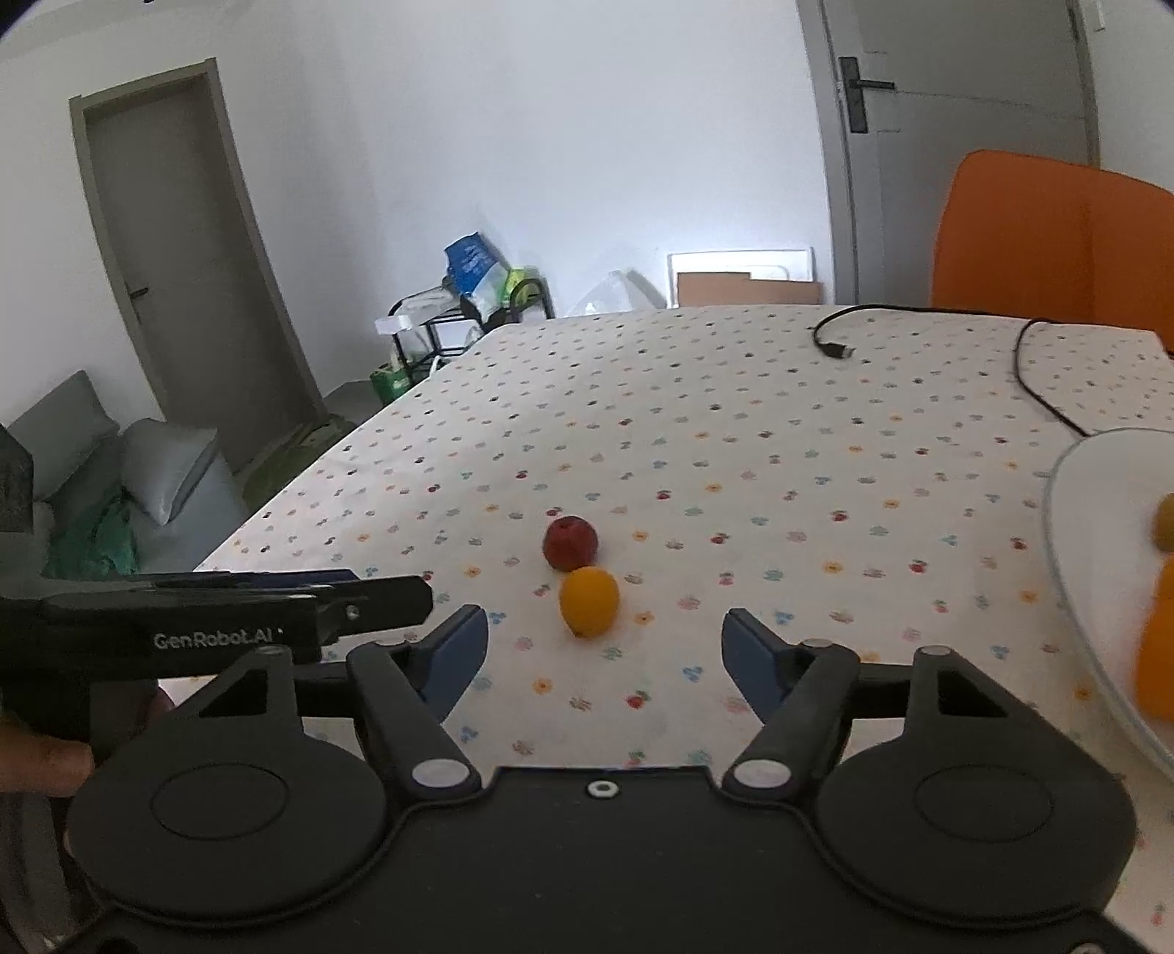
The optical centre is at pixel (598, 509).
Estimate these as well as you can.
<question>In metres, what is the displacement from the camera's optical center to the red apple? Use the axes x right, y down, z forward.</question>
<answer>-0.015, 0.025, 0.238</answer>
